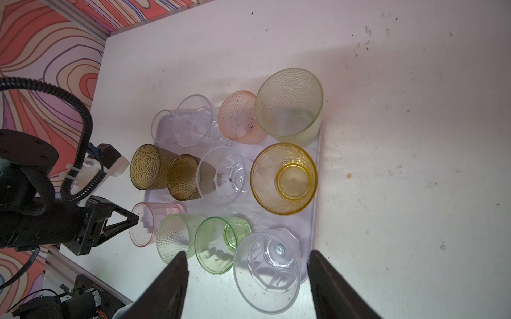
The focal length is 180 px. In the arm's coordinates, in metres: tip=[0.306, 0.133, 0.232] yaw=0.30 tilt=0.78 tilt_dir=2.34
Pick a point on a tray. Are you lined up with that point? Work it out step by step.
Tray: pixel (299, 223)
Spot straight below the gripper: (298, 219)
Error right in the picture ≈ 0.000 m
Error up in the picture ≈ -0.005 m
Picture right, in the arm's axes = (cos(yaw), sin(yaw)) = (cos(0.30), sin(0.30)) = (0.955, 0.296)
Picture up, in the arm's axes = (-sin(yaw), cos(yaw)) = (-0.296, 0.955)
Move = error right × picture right + error up × picture up = 0.000 × (0.955, 0.296) + (-0.005) × (-0.296, 0.955) = (0.001, -0.005) m
Goal = tip + move = (0.306, 0.133) + (0.001, -0.005) = (0.307, 0.128) m
Distance to move = √(0.001² + (-0.005)²) = 0.005 m
Lined up (within 0.02 m)? 0.005 < 0.02, so yes
